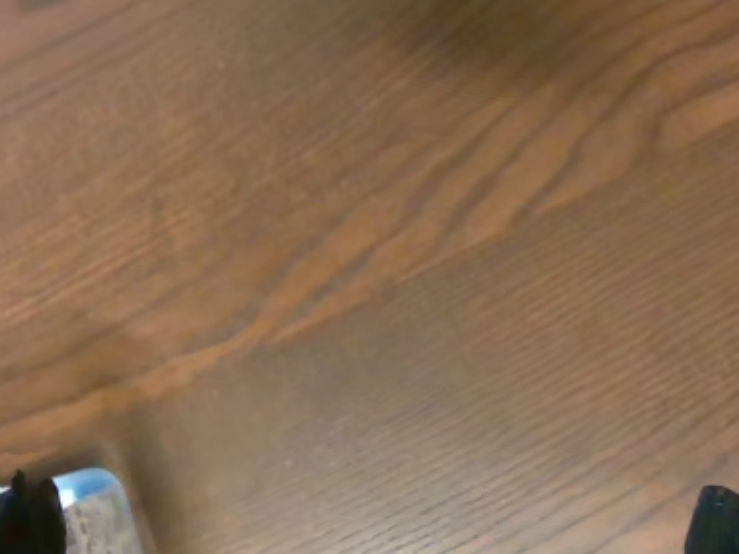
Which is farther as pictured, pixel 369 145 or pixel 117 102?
pixel 117 102

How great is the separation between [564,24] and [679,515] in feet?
0.814

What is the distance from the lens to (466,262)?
0.323 m

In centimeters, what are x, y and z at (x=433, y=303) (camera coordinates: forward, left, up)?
(32.4, -3.3, -1.4)

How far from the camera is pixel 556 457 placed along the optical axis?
306mm

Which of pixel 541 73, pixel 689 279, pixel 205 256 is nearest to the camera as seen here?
pixel 689 279

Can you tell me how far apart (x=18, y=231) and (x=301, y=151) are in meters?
0.178

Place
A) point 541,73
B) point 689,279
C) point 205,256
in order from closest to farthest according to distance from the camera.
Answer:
point 689,279
point 541,73
point 205,256

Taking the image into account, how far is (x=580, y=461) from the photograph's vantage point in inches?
11.95

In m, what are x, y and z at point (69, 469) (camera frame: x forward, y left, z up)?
(0.355, 0.171, -0.109)

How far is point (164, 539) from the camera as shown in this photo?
341mm

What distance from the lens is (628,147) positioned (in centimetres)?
31.3

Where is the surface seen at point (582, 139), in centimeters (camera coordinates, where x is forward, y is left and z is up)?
(31.8, -10.6, 6.8)

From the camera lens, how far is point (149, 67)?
0.368 m

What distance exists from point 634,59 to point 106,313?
31.3 cm

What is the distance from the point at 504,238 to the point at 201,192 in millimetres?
167

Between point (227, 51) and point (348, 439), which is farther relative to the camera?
point (227, 51)

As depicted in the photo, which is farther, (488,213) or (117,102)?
(117,102)

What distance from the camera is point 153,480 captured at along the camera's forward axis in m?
0.345

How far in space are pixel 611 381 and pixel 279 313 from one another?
6.78 inches

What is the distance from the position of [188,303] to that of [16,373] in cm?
11.5

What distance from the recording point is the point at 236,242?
1.142 ft

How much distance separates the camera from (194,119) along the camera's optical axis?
360mm
